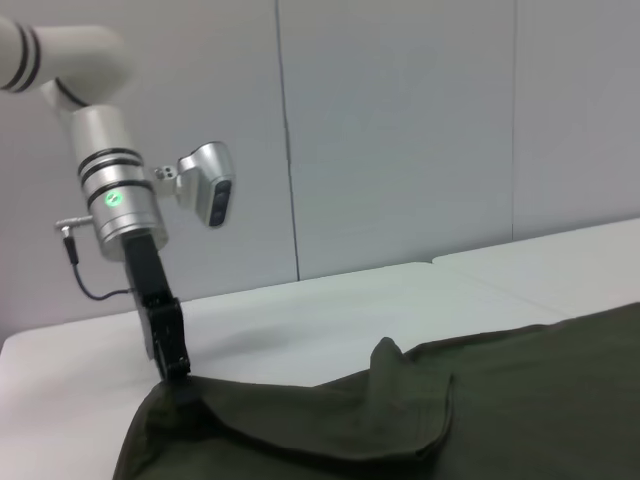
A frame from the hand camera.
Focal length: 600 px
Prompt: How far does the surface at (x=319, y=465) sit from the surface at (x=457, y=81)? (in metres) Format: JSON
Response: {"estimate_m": 0.683}

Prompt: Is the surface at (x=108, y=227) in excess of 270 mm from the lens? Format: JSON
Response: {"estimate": true}

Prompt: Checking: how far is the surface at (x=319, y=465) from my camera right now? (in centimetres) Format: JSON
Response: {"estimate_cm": 42.6}

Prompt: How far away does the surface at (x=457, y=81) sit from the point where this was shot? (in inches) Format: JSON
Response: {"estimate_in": 36.9}

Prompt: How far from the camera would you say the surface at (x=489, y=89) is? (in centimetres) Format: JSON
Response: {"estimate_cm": 96.1}

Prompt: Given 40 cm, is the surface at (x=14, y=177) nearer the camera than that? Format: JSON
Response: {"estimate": false}

